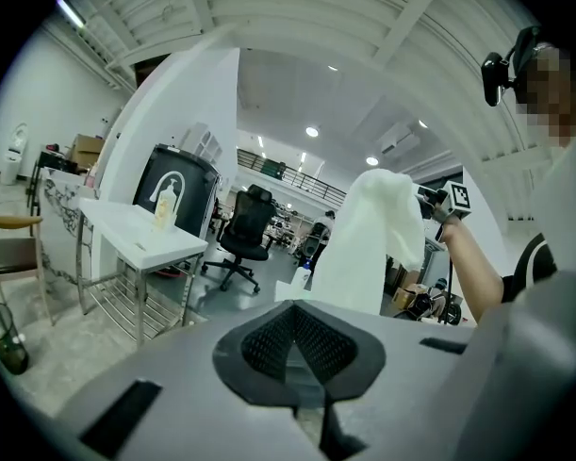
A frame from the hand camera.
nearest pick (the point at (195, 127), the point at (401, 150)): The point at (195, 127).
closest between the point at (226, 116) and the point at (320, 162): The point at (226, 116).
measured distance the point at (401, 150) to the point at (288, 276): 6.18 meters.
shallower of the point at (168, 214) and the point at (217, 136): The point at (168, 214).
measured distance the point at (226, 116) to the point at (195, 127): 1.06 meters.
